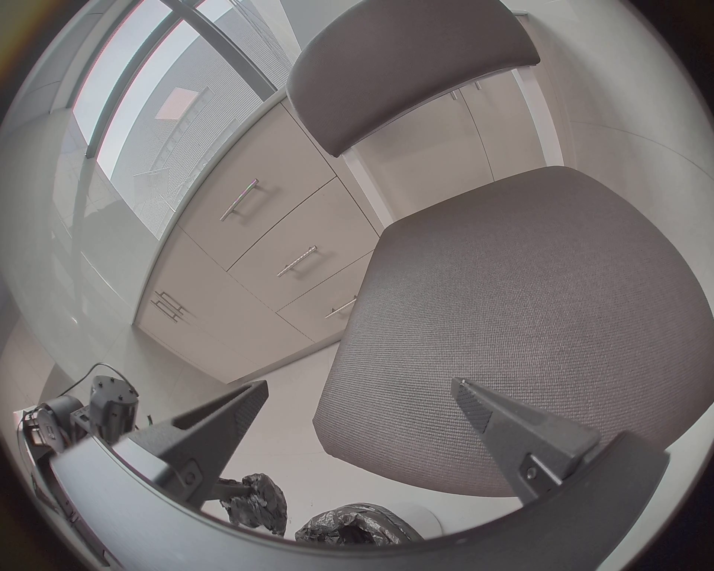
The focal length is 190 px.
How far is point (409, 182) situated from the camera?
0.44 m

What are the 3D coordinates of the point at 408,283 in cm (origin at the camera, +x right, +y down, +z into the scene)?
(5.6, -0.4, 20.9)

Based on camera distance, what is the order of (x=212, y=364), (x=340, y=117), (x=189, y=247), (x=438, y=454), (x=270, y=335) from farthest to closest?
(x=212, y=364) → (x=270, y=335) → (x=189, y=247) → (x=340, y=117) → (x=438, y=454)

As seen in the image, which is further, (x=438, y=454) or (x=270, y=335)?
(x=270, y=335)

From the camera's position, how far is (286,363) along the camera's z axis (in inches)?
38.26

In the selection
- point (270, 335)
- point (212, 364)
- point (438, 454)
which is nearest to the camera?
point (438, 454)

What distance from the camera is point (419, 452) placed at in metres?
0.09

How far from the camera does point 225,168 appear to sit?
1.213 ft

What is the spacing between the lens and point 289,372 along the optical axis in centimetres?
92.8

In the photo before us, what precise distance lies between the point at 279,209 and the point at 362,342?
0.42 meters

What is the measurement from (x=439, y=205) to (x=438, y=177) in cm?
20.7

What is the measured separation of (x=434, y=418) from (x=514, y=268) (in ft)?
0.44

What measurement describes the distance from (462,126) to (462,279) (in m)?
0.46

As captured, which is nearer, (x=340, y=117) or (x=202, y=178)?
(x=340, y=117)

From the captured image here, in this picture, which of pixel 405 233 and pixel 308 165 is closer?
pixel 405 233

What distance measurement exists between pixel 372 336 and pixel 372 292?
0.07 meters

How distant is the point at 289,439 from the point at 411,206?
0.95 meters

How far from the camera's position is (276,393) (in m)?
0.87

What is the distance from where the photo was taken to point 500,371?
96mm

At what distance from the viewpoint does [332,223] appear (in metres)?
0.49

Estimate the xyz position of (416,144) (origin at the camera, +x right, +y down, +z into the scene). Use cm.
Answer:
(14.1, -33.7, 38.3)

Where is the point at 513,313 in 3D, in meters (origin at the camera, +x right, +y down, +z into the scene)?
(0.113, 0.019, 0.115)

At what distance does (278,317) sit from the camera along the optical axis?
2.239 ft
